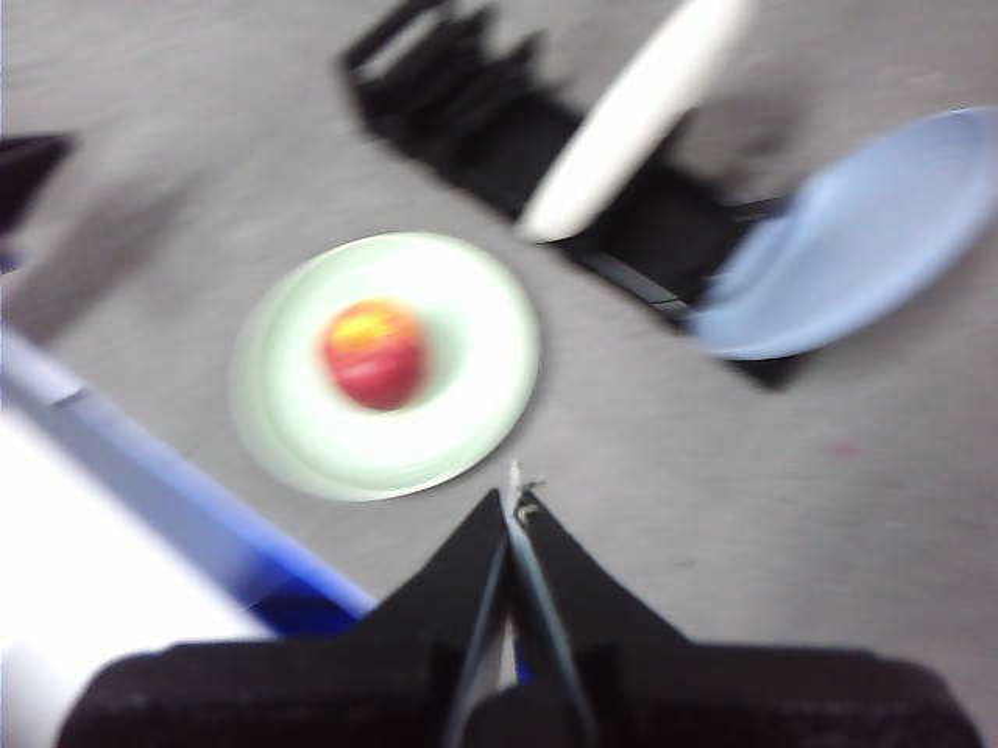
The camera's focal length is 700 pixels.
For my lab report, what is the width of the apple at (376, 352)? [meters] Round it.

0.07 meters

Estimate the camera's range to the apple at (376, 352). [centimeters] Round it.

44 centimeters

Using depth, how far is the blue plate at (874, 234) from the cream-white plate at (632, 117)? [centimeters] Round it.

18 centimeters

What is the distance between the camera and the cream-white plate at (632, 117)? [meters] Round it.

0.37 meters

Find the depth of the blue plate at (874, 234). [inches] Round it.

17 inches

